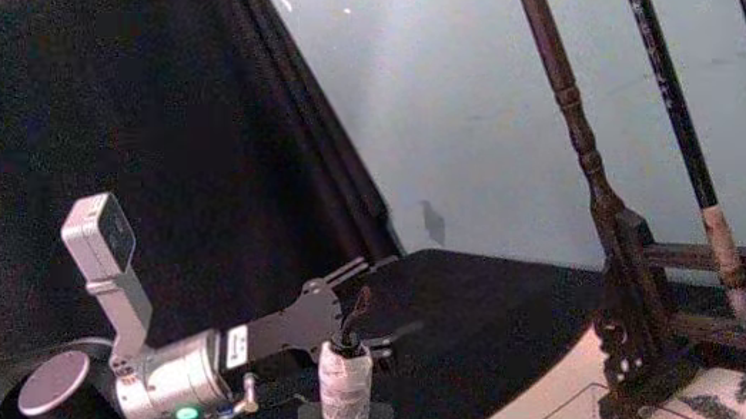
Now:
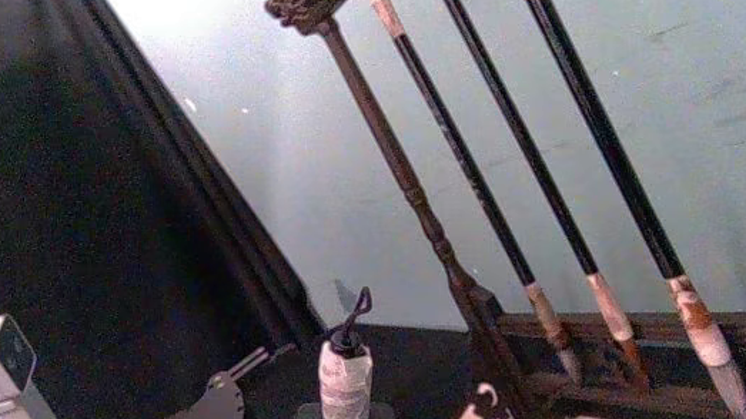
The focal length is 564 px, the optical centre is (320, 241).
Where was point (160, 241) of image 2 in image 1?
[244, 148]
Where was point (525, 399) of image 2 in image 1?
[661, 341]
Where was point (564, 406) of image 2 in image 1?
[703, 355]
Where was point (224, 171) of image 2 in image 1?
[315, 79]
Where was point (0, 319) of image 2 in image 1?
[104, 197]
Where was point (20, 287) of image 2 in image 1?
[107, 181]
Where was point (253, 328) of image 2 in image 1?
[330, 245]
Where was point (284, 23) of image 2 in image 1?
out of view
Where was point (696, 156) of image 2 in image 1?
out of view
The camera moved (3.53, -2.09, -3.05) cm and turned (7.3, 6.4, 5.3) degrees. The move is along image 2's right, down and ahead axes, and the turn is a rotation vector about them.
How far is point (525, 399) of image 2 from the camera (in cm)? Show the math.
Match in image 1: (661, 341)
Lens distortion: small
With the camera's turn undone = (661, 341) rotated by (-7.3, -6.4, -5.3) degrees = (598, 380)
Parallax in x = 598 - 525 = 73 px
Pixels from centre = 598 - 320 = 278 px
Depth = (focal length * move right - pixels from centre * move ahead) / parallax = (564 * 3.53 - 278 * (-3.05)) / 73 = (1990.92 - (-847.9)) / 73 = 2838.82 / 73 = 38.9 cm
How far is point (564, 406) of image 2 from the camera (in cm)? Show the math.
Match in image 1: (703, 355)
Lens distortion: small
With the camera's turn undone = (703, 355) rotated by (-7.3, -6.4, -5.3) degrees = (638, 389)
Parallax in x = 638 - 564 = 74 px
Pixels from centre = 638 - 320 = 318 px
Depth = (focal length * move right - pixels from centre * move ahead) / parallax = (564 * 3.53 - 318 * (-3.05)) / 74 = (1990.92 - (-969.9)) / 74 = 2960.82 / 74 = 40.0 cm
